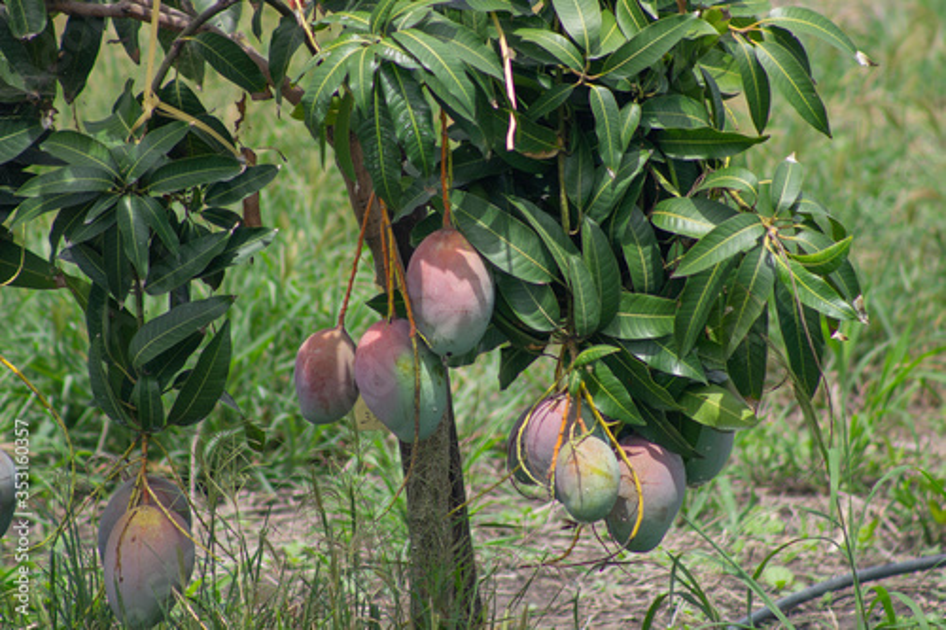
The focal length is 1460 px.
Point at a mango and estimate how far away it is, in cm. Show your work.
Position in the image: (449, 292)
Edge pixels: (441, 229), (458, 352)
Size in pixels = √((458 - 441)² + (352 - 229)²) = 124 px
True size ≈ 11.8 cm
Depth = focal length × true size / size in pixels = 1460 × 11.8 / 124 = 138.9 cm
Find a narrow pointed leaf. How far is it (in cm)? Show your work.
Position in the image: (205, 381)
Edge pixels: (182, 424), (229, 328)
Size in pixels = √((229 - 182)² + (424 - 328)²) = 107 px
True size ≈ 11.3 cm
Depth = focal length × true size / size in pixels = 1460 × 11.3 / 107 = 154.2 cm
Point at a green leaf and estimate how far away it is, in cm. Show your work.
Position in the image: (702, 142)
Edge pixels: (655, 142), (765, 140)
Size in pixels = √((765 - 655)² + (142 - 140)²) = 110 px
True size ≈ 10.6 cm
Depth = focal length × true size / size in pixels = 1460 × 10.6 / 110 = 140.7 cm
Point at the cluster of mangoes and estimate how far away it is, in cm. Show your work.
Position in the image: (608, 470)
Edge pixels: (508, 443), (706, 481)
Size in pixels = √((706 - 508)² + (481 - 443)²) = 202 px
True size ≈ 20.0 cm
Depth = focal length × true size / size in pixels = 1460 × 20.0 / 202 = 144.6 cm
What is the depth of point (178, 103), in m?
1.569
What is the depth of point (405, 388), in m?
1.434
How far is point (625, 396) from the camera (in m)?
1.419
